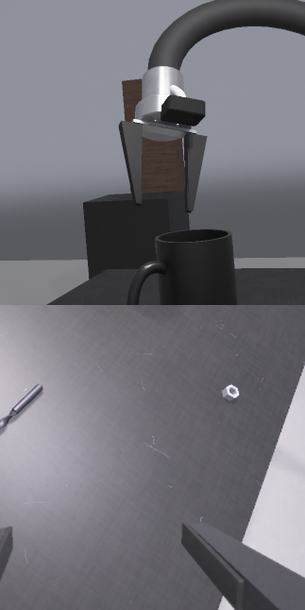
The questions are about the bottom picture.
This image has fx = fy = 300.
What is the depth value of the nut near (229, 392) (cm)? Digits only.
33.3
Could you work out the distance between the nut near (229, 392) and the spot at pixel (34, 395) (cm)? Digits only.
19.7
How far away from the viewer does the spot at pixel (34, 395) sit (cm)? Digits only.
22.5
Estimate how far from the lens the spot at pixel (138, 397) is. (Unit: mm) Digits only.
279
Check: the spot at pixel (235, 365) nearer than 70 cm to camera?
Yes
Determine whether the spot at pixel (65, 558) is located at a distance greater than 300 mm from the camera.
No
